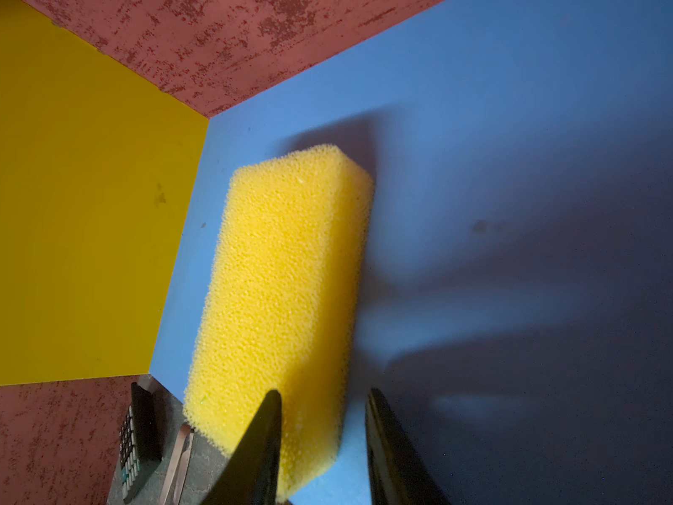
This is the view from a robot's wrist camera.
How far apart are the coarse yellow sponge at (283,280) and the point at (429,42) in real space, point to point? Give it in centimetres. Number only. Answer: 11.0
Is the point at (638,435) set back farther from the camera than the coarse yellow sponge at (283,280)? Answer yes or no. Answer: No.
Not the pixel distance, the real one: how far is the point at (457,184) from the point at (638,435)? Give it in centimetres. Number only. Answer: 7.3
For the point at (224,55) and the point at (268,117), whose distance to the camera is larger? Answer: point at (224,55)
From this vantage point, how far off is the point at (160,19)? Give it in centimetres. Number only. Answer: 29.0
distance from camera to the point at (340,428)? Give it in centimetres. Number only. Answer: 10.7
